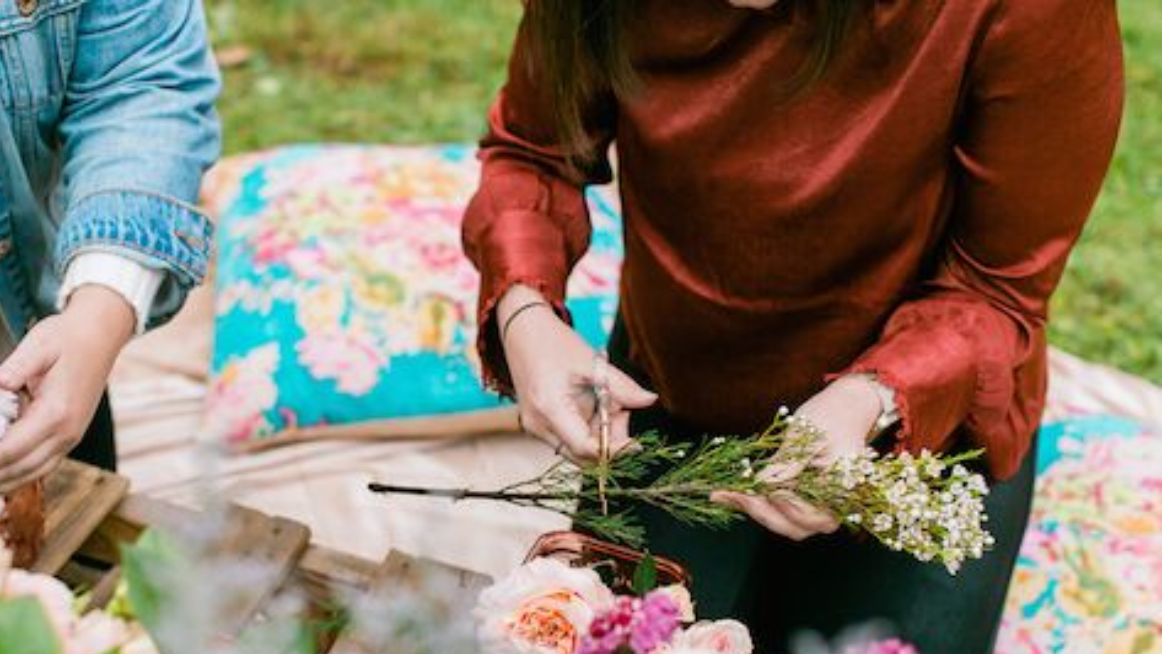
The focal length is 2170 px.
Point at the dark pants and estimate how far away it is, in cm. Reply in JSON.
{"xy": [848, 581], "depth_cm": 197.6}
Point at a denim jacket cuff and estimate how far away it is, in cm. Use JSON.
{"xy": [138, 232], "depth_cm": 174.2}
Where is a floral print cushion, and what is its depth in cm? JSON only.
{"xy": [362, 288], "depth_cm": 257.9}
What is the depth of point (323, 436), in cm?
254.5
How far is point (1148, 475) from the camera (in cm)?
227.6
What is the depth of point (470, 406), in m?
2.521
